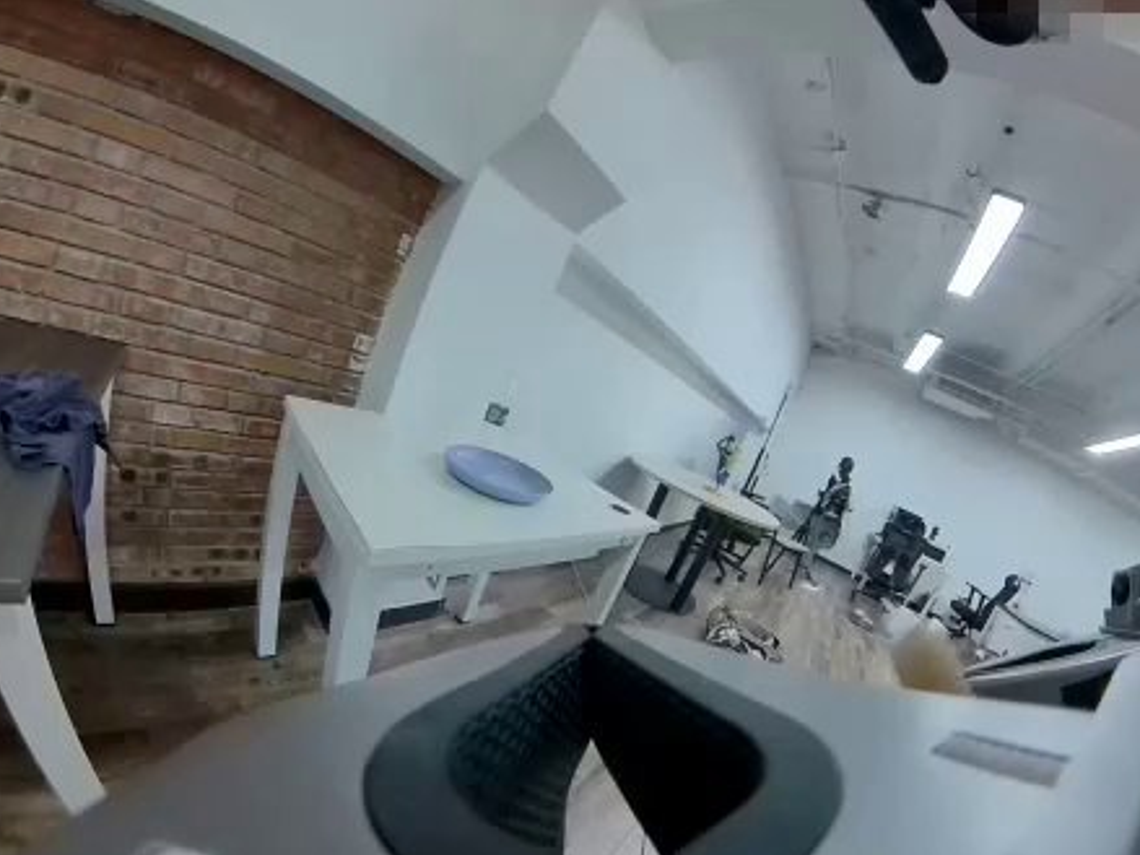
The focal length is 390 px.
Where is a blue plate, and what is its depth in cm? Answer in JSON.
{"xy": [515, 476], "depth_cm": 90.6}
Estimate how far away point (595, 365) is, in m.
1.878
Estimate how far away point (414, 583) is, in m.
1.239
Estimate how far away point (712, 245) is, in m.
1.961
